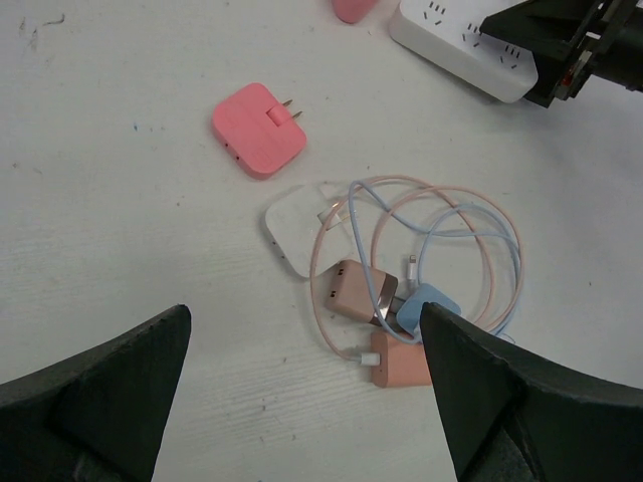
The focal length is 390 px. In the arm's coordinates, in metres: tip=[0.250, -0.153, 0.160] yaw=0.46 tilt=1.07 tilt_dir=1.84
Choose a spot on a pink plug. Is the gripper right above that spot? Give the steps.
Pink plug: at (258, 130)
Going straight down, the gripper lands at: (245, 314)
Error right in the picture: about 0.001 m
Error up in the picture: about 0.138 m
Picture right, in the arm's axes = (cos(yaw), sin(yaw)) = (cos(0.46), sin(0.46)) = (0.896, 0.444)
Picture up, in the arm's axes = (-sin(yaw), cos(yaw)) = (-0.444, 0.896)
Move = error right * picture right + error up * picture up = 0.001 * (0.896, 0.444) + 0.138 * (-0.444, 0.896) = (-0.060, 0.124) m
Goal = tip + move = (0.250, -0.153) + (-0.060, 0.124) = (0.190, -0.029) m
Distance to move = sqrt((-0.060)^2 + 0.124^2) = 0.138 m
Lined up (within 0.02 m)? 0.138 >= 0.02, so no
